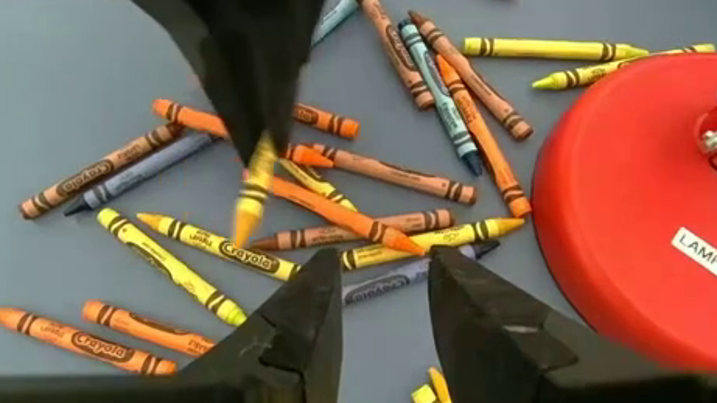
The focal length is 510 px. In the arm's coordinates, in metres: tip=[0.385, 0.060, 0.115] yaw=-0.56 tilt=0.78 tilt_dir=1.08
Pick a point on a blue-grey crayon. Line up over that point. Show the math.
Blue-grey crayon: at (451, 120)
Spot straight below the gripper: (382, 347)
Error right in the picture ~ 0.037 m
Error up in the picture ~ 0.105 m
Picture right, in the arm's axes = (cos(yaw), sin(yaw)) = (cos(-0.56), sin(-0.56)) = (0.847, -0.531)
Picture up, in the arm's axes = (-sin(yaw), cos(yaw)) = (0.531, 0.847)
Move = error right * picture right + error up * picture up = 0.037 * (0.847, -0.531) + 0.105 * (0.531, 0.847) = (0.087, 0.069) m
Target = tip + move = (0.385, 0.060) + (0.087, 0.069) = (0.472, 0.129) m
Length of the move = sqrt(0.087**2 + 0.069**2) = 0.111 m
Lined up before moving (within 0.02 m)? 0.111 >= 0.02, so no
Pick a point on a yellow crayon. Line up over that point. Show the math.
Yellow crayon: at (112, 221)
Spot straight below the gripper: (382, 347)
Error right in the picture ~ -0.124 m
Error up in the picture ~ 0.056 m
Picture right, in the arm's axes = (cos(yaw), sin(yaw)) = (cos(-0.56), sin(-0.56)) = (0.847, -0.531)
Picture up, in the arm's axes = (-sin(yaw), cos(yaw)) = (0.531, 0.847)
Move = error right * picture right + error up * picture up = -0.124 * (0.847, -0.531) + 0.056 * (0.531, 0.847) = (-0.075, 0.113) m
Target = tip + move = (0.385, 0.060) + (-0.075, 0.113) = (0.310, 0.173) m
Length of the move = sqrt((-0.075)**2 + 0.113**2) = 0.136 m
Lined up before moving (within 0.02 m)? 0.136 >= 0.02, so no
